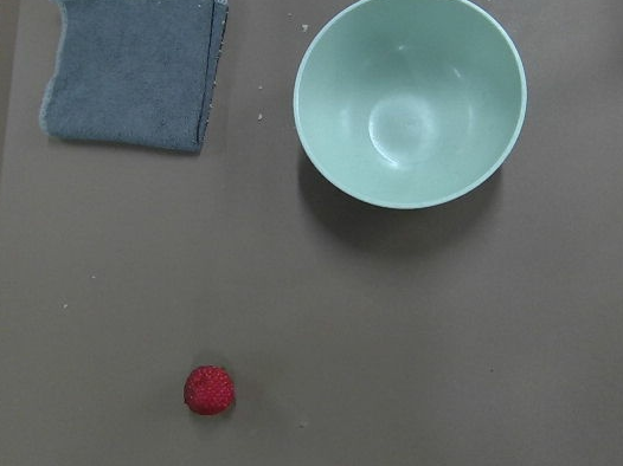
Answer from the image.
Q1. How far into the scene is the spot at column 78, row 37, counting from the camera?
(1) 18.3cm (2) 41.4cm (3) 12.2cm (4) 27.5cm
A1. 2

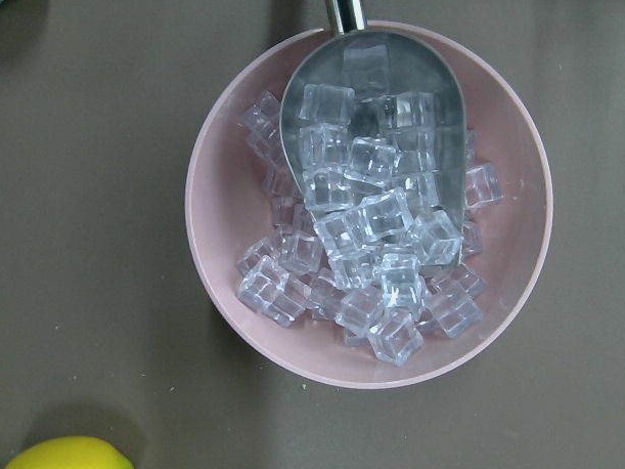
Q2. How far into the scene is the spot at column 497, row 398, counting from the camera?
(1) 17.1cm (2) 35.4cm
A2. 2

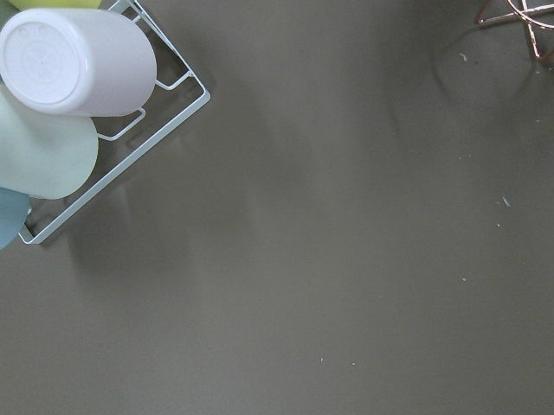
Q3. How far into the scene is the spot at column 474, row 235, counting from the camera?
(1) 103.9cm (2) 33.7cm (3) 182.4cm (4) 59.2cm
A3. 2

